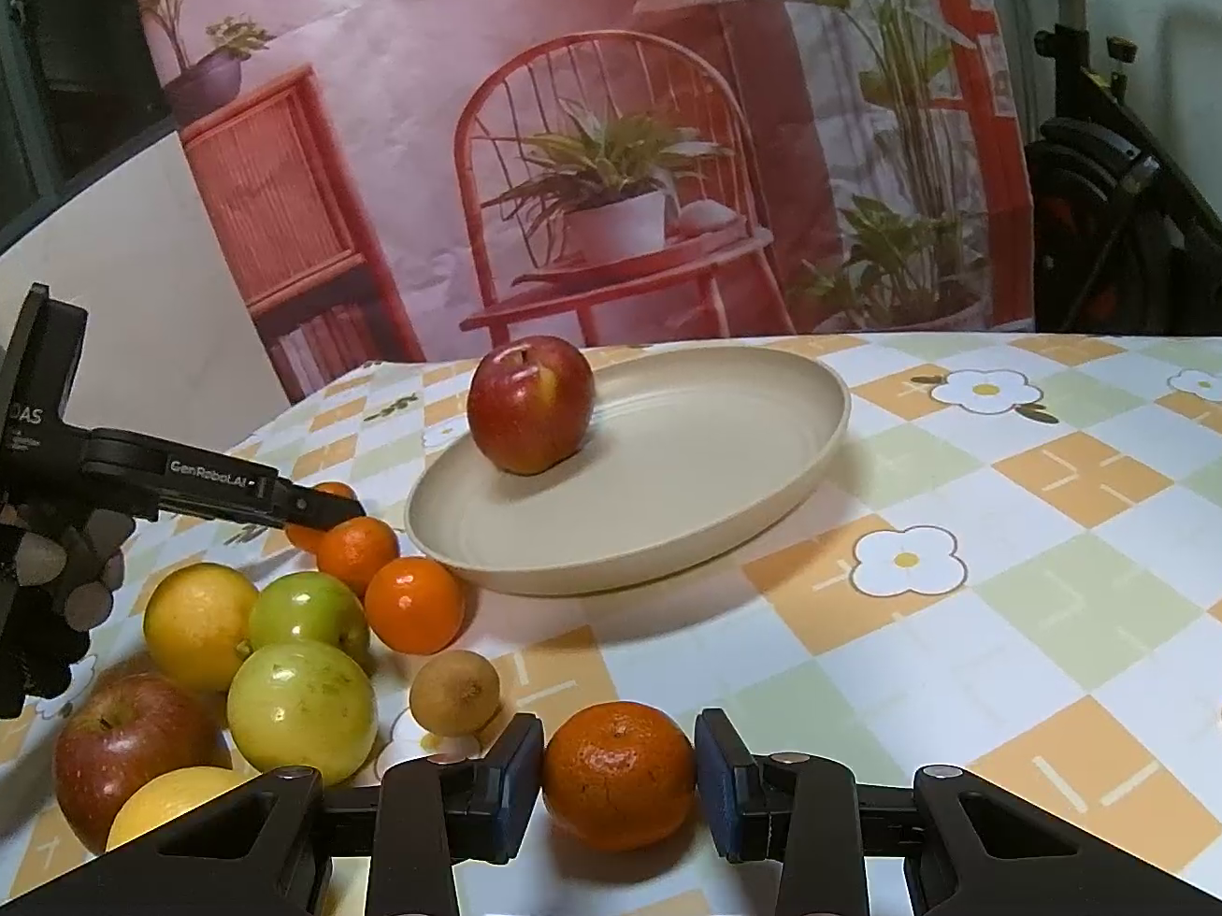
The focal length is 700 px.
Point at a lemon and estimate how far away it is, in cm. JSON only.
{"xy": [198, 614], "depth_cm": 23.8}
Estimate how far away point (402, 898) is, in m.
0.062
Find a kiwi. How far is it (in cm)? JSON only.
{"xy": [455, 692], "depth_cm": 19.8}
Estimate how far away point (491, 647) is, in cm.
24.4
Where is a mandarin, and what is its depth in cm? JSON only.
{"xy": [619, 773], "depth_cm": 12.8}
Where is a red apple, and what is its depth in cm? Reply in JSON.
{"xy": [135, 743], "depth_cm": 16.8}
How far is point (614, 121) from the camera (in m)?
0.805
